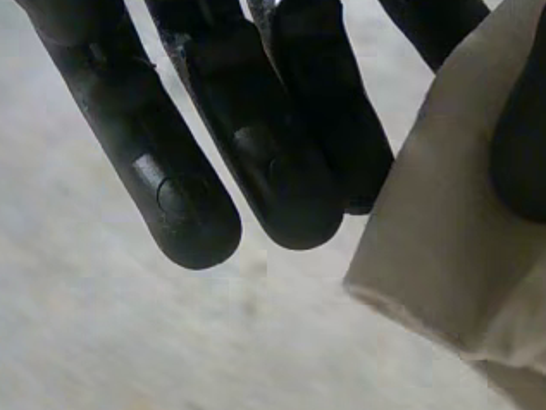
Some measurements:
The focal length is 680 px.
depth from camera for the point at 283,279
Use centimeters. ~63.3 cm
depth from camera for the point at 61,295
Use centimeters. ~73.7 cm
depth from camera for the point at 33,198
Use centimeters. ~82.0 cm
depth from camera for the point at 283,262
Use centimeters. ~64.2 cm
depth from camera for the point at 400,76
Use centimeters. ~68.8 cm
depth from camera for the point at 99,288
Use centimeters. ~72.1 cm
